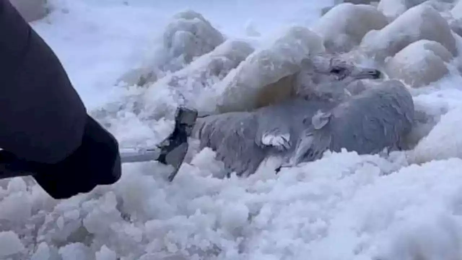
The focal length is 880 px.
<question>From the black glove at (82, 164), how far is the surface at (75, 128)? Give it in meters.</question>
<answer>~0.06 metres</answer>
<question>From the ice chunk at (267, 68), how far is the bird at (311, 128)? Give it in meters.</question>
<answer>~0.16 metres</answer>
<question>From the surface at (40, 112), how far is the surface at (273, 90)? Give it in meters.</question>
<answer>~0.58 metres</answer>
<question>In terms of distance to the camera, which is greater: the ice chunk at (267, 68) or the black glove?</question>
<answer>The ice chunk is more distant.</answer>
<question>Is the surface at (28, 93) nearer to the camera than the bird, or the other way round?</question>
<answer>I'd say the surface at (28, 93).</answer>
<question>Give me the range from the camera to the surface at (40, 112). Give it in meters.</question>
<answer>Depth: 1.17 metres.</answer>
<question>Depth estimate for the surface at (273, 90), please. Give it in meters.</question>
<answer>1.64 metres or so.</answer>
